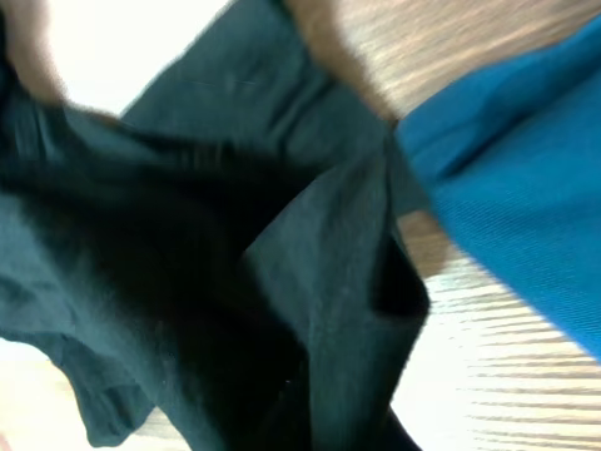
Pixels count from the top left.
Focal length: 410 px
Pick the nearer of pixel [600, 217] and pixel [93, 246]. pixel [600, 217]
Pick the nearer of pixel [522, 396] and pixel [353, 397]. pixel [353, 397]
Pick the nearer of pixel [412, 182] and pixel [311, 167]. pixel [412, 182]
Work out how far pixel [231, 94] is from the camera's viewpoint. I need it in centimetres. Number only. 19.4
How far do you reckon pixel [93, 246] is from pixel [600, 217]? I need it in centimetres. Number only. 24.3
